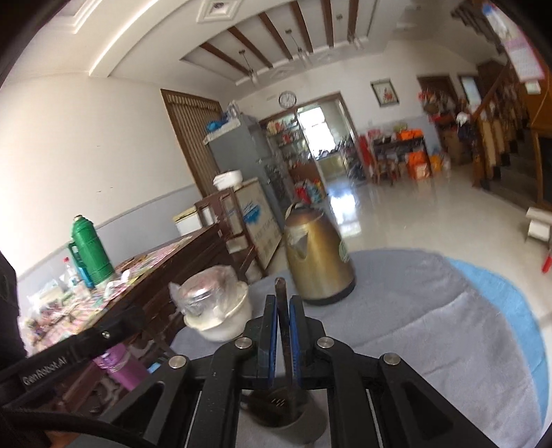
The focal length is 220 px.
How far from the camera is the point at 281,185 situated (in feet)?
11.354

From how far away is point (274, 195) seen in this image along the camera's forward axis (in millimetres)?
2978

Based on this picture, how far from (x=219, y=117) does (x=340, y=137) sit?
2.581 metres

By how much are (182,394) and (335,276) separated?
1.431ft

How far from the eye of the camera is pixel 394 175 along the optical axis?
377.3 cm

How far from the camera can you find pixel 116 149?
4.998 feet

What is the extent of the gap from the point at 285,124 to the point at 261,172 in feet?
7.072

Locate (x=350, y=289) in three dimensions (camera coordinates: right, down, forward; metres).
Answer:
(0.175, 0.151, 0.469)

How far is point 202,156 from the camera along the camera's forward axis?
110.83 inches

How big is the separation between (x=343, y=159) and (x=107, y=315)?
4.875m

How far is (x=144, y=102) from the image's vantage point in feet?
6.301

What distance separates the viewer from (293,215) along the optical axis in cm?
47.7

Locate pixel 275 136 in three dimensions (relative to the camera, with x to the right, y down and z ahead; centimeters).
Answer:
(-1.7, -195.7, 453.0)

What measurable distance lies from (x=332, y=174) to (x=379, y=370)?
4999 mm

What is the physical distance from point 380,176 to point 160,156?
3.921 metres

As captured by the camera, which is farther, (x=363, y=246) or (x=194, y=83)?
(x=194, y=83)

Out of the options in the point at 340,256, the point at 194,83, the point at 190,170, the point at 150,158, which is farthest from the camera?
the point at 194,83

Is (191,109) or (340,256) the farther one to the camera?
(191,109)

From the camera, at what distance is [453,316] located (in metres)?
0.262

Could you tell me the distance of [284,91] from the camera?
4.081m

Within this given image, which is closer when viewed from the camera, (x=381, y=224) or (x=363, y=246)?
(x=363, y=246)

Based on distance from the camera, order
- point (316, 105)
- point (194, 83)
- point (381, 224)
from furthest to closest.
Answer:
1. point (316, 105)
2. point (194, 83)
3. point (381, 224)

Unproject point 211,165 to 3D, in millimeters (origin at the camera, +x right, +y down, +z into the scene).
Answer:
(-925, -855, 2957)
